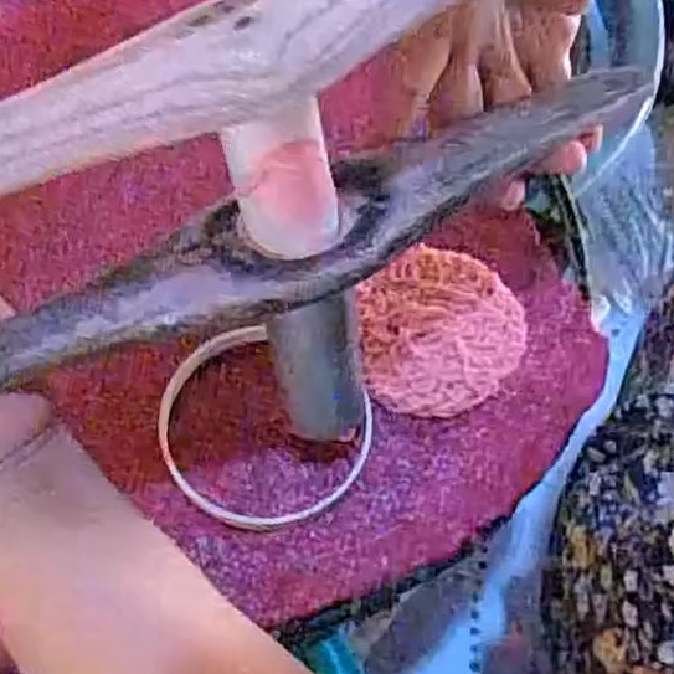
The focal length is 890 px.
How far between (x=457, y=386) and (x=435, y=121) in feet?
0.369

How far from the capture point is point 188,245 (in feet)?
0.992

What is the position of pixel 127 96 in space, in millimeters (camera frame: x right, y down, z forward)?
(-58, -66, 238)

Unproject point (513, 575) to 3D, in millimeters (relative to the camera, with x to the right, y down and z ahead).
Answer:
(100, 137, 531)

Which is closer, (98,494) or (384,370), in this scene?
(98,494)

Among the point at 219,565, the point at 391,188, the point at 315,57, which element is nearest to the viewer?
the point at 315,57

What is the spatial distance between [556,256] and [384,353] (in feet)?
0.317

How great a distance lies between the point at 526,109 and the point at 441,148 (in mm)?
44

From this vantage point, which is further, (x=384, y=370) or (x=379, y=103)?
(x=384, y=370)

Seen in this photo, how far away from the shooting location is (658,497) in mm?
299

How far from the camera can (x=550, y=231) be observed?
42.8cm

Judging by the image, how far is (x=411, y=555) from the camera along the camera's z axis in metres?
0.358

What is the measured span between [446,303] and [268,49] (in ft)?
0.607

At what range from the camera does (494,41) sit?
0.341m

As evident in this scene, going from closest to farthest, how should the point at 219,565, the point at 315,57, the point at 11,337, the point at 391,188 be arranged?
the point at 315,57 < the point at 11,337 < the point at 391,188 < the point at 219,565

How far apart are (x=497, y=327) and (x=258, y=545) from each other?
140 millimetres

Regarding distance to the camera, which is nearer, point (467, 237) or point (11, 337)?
point (11, 337)

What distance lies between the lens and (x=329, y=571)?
0.354m

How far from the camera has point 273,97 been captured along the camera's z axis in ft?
0.786

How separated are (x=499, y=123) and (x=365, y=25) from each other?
110 mm

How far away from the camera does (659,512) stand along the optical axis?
0.295m

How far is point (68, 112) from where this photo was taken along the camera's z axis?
237mm

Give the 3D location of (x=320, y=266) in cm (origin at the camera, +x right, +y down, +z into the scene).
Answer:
(-0.6, -2.3, 29.0)
